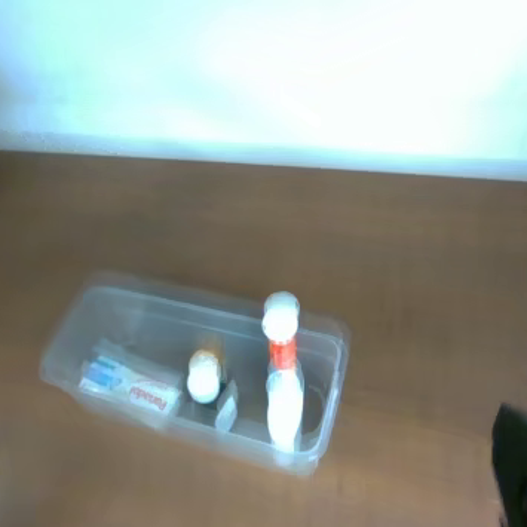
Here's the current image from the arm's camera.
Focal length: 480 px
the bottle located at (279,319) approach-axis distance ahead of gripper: 33 cm
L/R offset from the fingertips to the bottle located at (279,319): 5 cm to the right
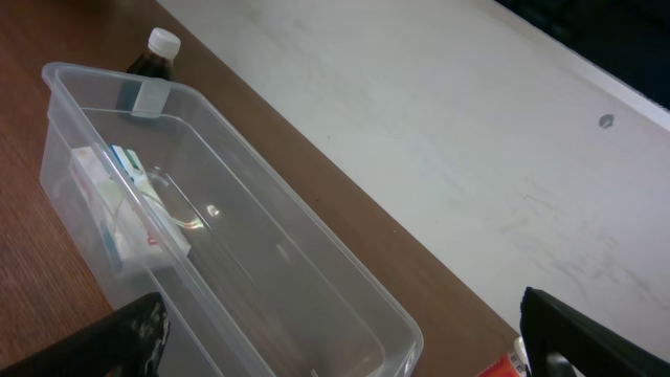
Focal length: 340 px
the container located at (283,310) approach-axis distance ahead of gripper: 17 cm
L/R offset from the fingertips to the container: 5 cm to the left
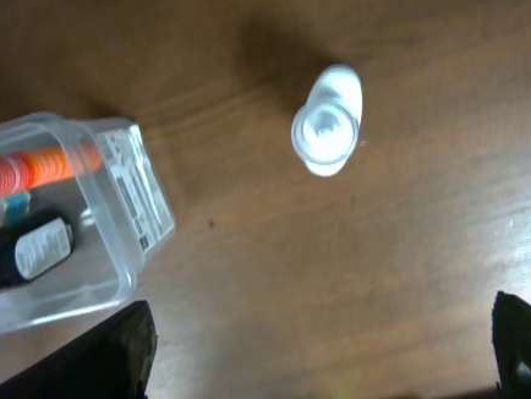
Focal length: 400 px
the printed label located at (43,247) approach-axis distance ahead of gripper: 20 cm
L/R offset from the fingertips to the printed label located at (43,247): 22 cm to the left
